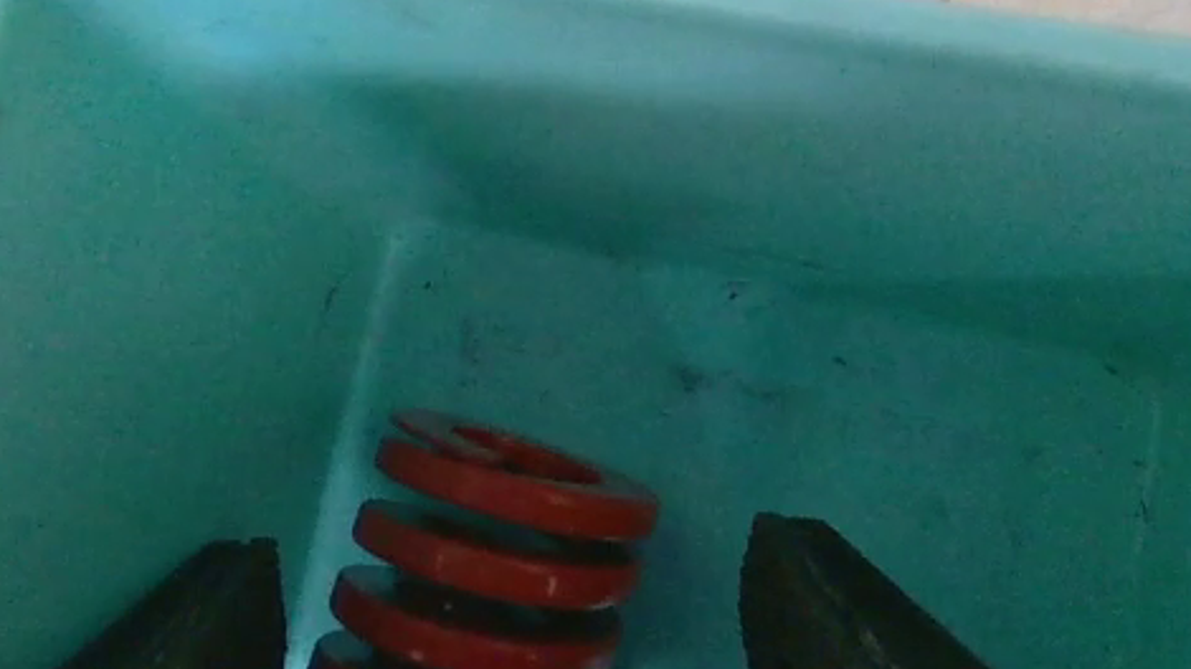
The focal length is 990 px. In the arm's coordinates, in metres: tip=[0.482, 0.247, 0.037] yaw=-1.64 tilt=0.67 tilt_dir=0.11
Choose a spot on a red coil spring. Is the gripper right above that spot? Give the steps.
Red coil spring: pixel (482, 609)
Going straight down, the gripper lands at: (496, 576)
Error right in the picture ≈ -0.001 m
Error up in the picture ≈ -0.002 m
Picture right, in the arm's axes = (cos(yaw), sin(yaw)) = (cos(-1.64), sin(-1.64)) = (-0.069, -0.998)
Picture up, in the arm's axes = (-sin(yaw), cos(yaw)) = (0.998, -0.069)
Move = error right * picture right + error up * picture up = -0.001 * (-0.069, -0.998) + (-0.002) * (0.998, -0.069) = (-0.002, 0.001) m
Target = tip + move = (0.482, 0.247) + (-0.002, 0.001) = (0.480, 0.248) m
Length of the move = sqrt((-0.002)^2 + 0.001^2) = 0.002 m
Lined up (within 0.02 m)? 0.002 < 0.02, so yes
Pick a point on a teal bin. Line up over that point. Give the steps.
Teal bin: pixel (140, 140)
Going straight down, the gripper lands at: (496, 576)
Error right in the picture ≈ -0.022 m
Error up in the picture ≈ 0.036 m
Picture right, in the arm's axes = (cos(yaw), sin(yaw)) = (cos(-1.64), sin(-1.64)) = (-0.069, -0.998)
Picture up, in the arm's axes = (-sin(yaw), cos(yaw)) = (0.998, -0.069)
Move = error right * picture right + error up * picture up = -0.022 * (-0.069, -0.998) + 0.036 * (0.998, -0.069) = (0.037, 0.019) m
Target = tip + move = (0.482, 0.247) + (0.037, 0.019) = (0.519, 0.266) m
Length of the move = sqrt(0.037^2 + 0.019^2) = 0.042 m
Lined up before the move (within 0.02 m)? 0.042 >= 0.02, so no
